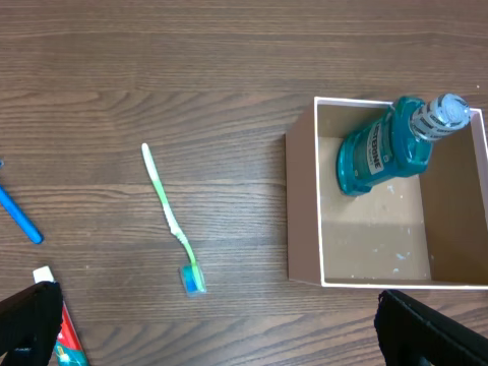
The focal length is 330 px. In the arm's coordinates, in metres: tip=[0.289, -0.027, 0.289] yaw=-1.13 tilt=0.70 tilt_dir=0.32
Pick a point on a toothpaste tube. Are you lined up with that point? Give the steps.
Toothpaste tube: at (66, 342)
Where the gripper would land if lowered straight down: (189, 274)
Error right in the picture ≈ -0.125 m
Error up in the picture ≈ -0.069 m
Picture right, in the arm's axes = (cos(yaw), sin(yaw)) = (cos(-1.13), sin(-1.13)) = (0.427, -0.904)
Picture up, in the arm's axes = (-sin(yaw), cos(yaw)) = (0.904, 0.427)
Move = error right · picture right + error up · picture up = -0.125 · (0.427, -0.904) + (-0.069) · (0.904, 0.427) = (-0.116, 0.084) m
New position = tip + move = (0.289, -0.027) + (-0.116, 0.084) = (0.173, 0.057) m
Length of the move = √((-0.116)² + 0.084²) = 0.143 m
Lined up (within 0.02 m)? 0.143 ≥ 0.02, so no
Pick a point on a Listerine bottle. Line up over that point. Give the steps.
Listerine bottle: at (384, 151)
Where the gripper would land if lowered straight down: (189, 274)
Error right in the picture ≈ 0.179 m
Error up in the picture ≈ 0.117 m
Picture right, in the arm's axes = (cos(yaw), sin(yaw)) = (cos(-1.13), sin(-1.13)) = (0.427, -0.904)
Picture up, in the arm's axes = (-sin(yaw), cos(yaw)) = (0.904, 0.427)
Move = error right · picture right + error up · picture up = 0.179 · (0.427, -0.904) + 0.117 · (0.904, 0.427) = (0.182, -0.112) m
New position = tip + move = (0.289, -0.027) + (0.182, -0.112) = (0.471, -0.139) m
Length of the move = √(0.182² + (-0.112)²) = 0.214 m
Lined up before moving (within 0.02 m)? 0.214 ≥ 0.02, so no
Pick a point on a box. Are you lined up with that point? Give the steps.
Box: at (405, 237)
Where the gripper would land if lowered straight down: (189, 274)
Error right in the picture ≈ 0.270 m
Error up in the picture ≈ 0.046 m
Picture right, in the arm's axes = (cos(yaw), sin(yaw)) = (cos(-1.13), sin(-1.13)) = (0.427, -0.904)
Picture up, in the arm's axes = (-sin(yaw), cos(yaw)) = (0.904, 0.427)
Move = error right · picture right + error up · picture up = 0.270 · (0.427, -0.904) + 0.046 · (0.904, 0.427) = (0.157, -0.224) m
New position = tip + move = (0.289, -0.027) + (0.157, -0.224) = (0.446, -0.251) m
Length of the move = √(0.157² + (-0.224)²) = 0.274 m
Lined up (within 0.02 m)? 0.274 ≥ 0.02, so no
